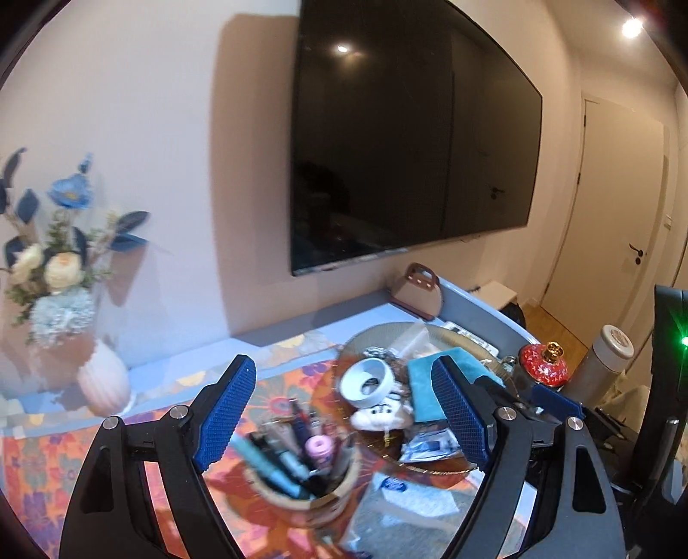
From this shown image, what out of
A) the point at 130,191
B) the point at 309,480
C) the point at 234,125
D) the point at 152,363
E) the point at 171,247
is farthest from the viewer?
the point at 152,363

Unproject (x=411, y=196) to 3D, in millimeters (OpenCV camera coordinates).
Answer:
(120, -155, 425)

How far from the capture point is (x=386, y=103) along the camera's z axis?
31.7 centimetres

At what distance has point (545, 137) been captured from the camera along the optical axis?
0.93 metres

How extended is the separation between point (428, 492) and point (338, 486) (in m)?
0.11

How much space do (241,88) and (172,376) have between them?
463 mm

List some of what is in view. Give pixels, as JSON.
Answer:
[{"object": "orange floral mat", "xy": [43, 465]}]

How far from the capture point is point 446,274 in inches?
32.55

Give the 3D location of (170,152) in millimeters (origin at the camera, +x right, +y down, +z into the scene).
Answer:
(-233, -184, 270)

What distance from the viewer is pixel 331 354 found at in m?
0.43

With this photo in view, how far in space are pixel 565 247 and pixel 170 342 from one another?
8.936 ft

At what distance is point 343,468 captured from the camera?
0.569 feet

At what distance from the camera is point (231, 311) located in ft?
1.46

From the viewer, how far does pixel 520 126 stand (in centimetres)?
55.9

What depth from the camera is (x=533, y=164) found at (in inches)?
27.45

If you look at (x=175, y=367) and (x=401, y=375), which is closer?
(x=401, y=375)

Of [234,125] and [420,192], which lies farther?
[420,192]

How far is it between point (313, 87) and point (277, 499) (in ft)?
1.36
